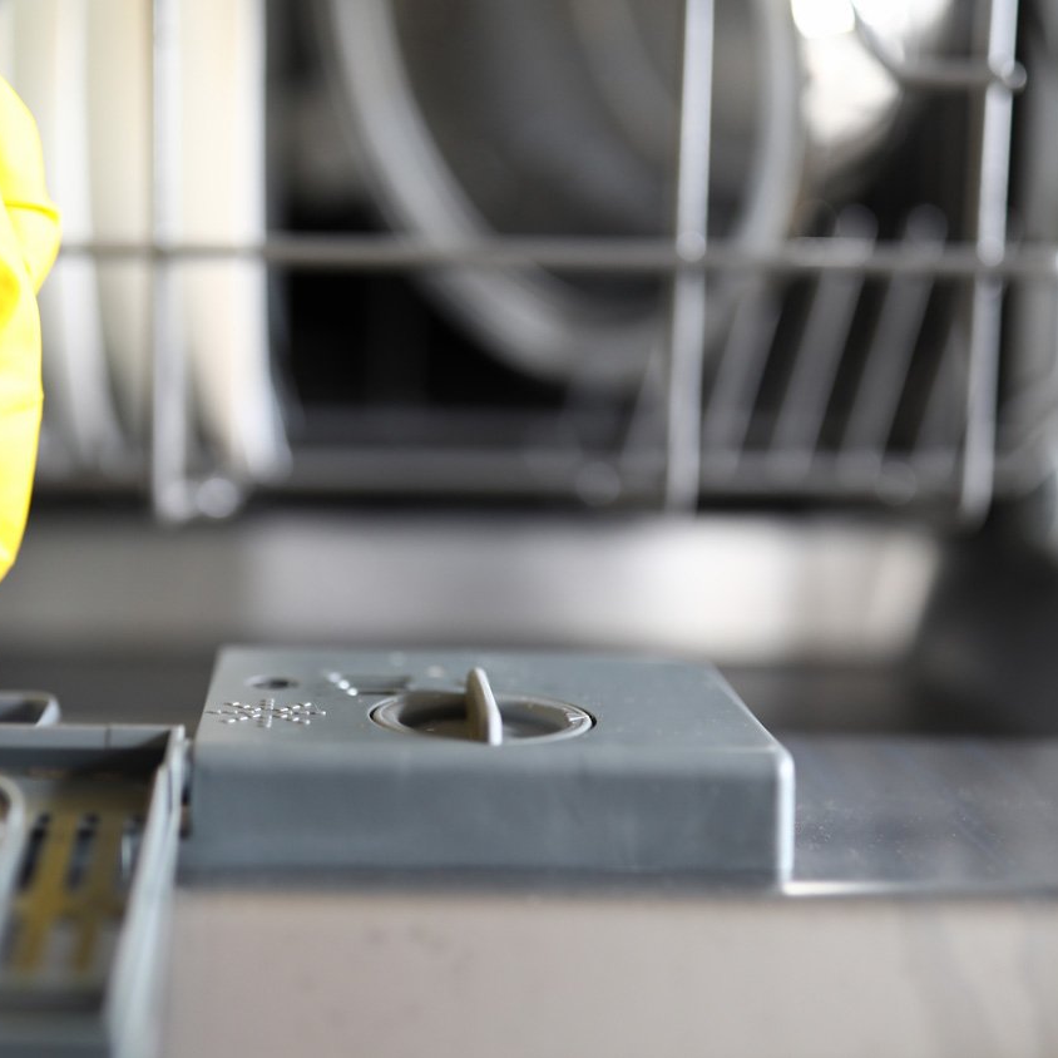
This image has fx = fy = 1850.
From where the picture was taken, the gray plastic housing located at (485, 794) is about 29 cm away.
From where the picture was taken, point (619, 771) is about 29 cm away.
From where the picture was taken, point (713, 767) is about 29 cm away.
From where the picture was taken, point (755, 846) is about 29 cm away.
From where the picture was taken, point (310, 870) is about 29 cm away.
